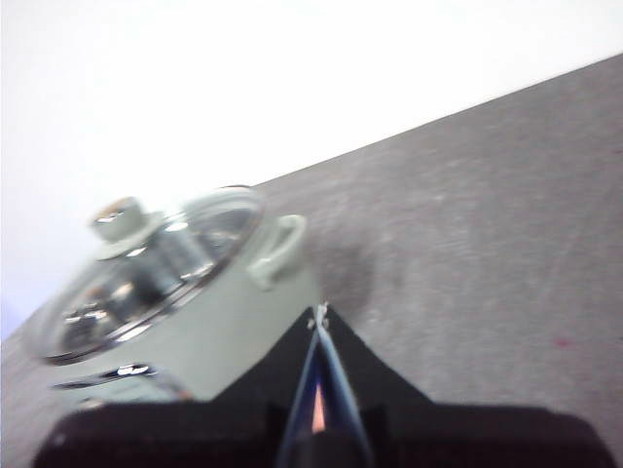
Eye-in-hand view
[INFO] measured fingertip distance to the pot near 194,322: 204 mm
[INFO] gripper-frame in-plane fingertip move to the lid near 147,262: left 157 mm / down 99 mm
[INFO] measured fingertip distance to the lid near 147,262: 312 mm
